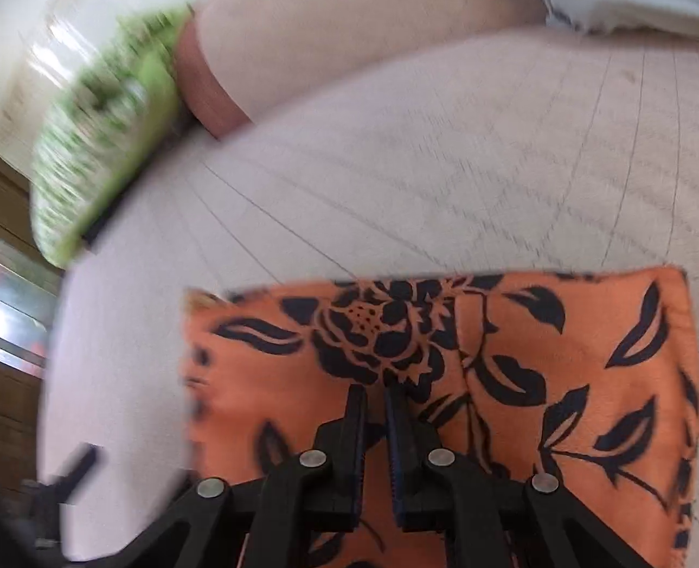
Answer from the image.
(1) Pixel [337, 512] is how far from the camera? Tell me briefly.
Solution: Its depth is about 62 mm.
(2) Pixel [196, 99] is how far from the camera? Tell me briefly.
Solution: Its depth is about 426 mm.
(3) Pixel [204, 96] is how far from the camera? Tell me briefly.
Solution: Its depth is about 417 mm.
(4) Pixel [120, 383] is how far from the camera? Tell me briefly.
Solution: Its depth is about 297 mm.
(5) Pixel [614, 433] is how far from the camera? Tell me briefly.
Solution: Its depth is about 70 mm.
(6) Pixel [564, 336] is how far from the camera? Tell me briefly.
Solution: Its depth is about 88 mm.
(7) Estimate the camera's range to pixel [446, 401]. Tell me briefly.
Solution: Roughly 105 mm from the viewpoint.
